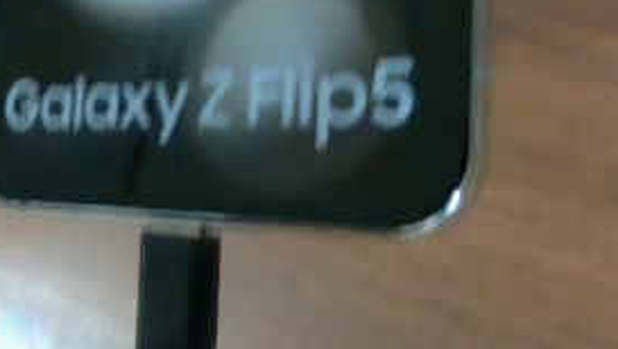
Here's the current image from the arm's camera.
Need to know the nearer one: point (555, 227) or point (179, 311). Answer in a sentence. That's point (179, 311).
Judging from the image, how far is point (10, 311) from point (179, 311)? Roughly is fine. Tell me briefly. Around 12 inches, point to point.
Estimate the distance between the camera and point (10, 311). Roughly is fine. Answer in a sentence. It's about 14 inches away.
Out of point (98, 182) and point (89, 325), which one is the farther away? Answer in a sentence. Point (89, 325) is the farther one.
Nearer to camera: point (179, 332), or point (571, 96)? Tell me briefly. Point (179, 332), by the look of it.
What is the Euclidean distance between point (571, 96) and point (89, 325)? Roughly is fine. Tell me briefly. Close to 9 inches.
